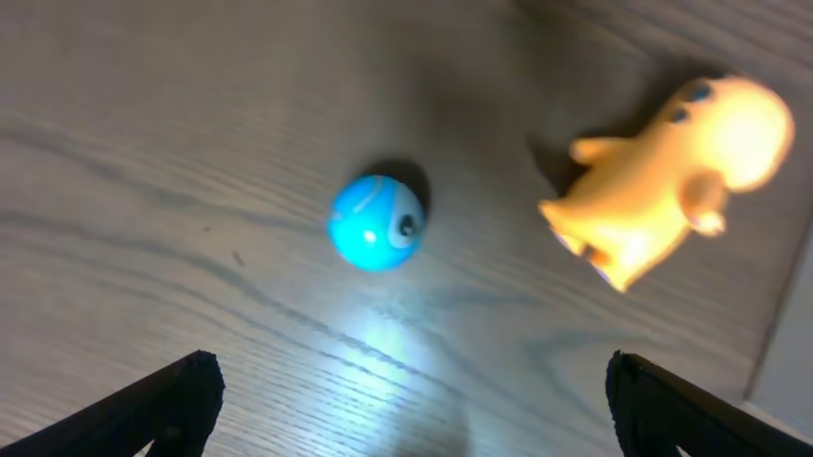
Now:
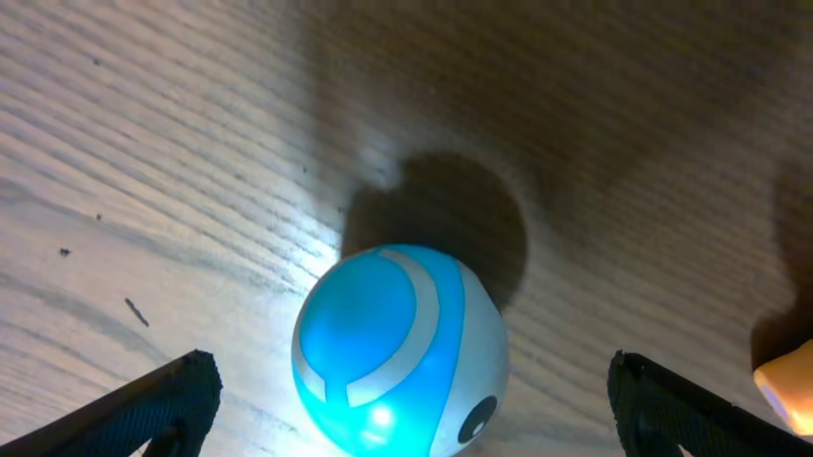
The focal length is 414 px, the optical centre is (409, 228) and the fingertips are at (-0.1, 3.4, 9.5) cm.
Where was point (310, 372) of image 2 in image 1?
[337, 213]
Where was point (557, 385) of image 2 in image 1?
[468, 265]
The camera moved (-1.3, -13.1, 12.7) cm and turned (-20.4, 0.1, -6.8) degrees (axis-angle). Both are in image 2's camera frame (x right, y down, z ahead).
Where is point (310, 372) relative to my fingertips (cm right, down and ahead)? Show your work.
Match in image 1: (337, 213)
Lens distortion: small
With the camera's turn undone = (337, 213) rotated by (20.4, -0.1, 6.8) degrees = (342, 47)
Parallax in y = 47 - 372 = -325 px
Pixels from centre = 47 - 228 = -181 px
Depth = (focal length * move down - pixels from centre * move ahead) / parallax = (414 * (-13.1) - (-181) * 12.7) / (-325) = (-5423.4 - (-2298.7)) / (-325) = -3124.7 / (-325) = 9.6 cm
Right of the camera = (x - centre x) * depth / focal length = (310 - 409) * 9.6 / 414 = -2.3 cm
Down from the camera = (y - centre y) * depth / focal length = (372 - 228) * 9.6 / 414 = 3.3 cm
From the fingertips = (right, down, depth) - fingertips = (-2.3, 3.3, 9.6) - (-0.1, 3.4, 9.5) = (-2.2, -0.1, 0.1) cm
Would closing now pinch that exact spot? maybe
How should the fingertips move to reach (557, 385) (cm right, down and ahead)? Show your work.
Match in image 1: (468, 265)
Lens distortion: small
With the camera's turn undone = (468, 265) rotated by (20.4, -0.1, 6.8) degrees = (473, 122)
Parallax in y = 122 - 385 = -263 px
Pixels from centre = 122 - 228 = -106 px
Depth = (focal length * move down - pixels from centre * move ahead) / parallax = (414 * (-13.1) - (-106) * 12.7) / (-263) = (-5423.4 - (-1346.2)) / (-263) = -4077.2 / (-263) = 15.5 cm
Right of the camera = (x - centre x) * depth / focal length = (557 - 409) * 15.5 / 414 = 5.5 cm
Down from the camera = (y - centre y) * depth / focal length = (385 - 228) * 15.5 / 414 = 5.9 cm
From the fingertips = (right, down, depth) - fingertips = (5.5, 5.9, 15.5) - (-0.1, 3.4, 9.5) = (5.6, 2.5, 6.0) cm
Would closing now pinch that exact spot? no
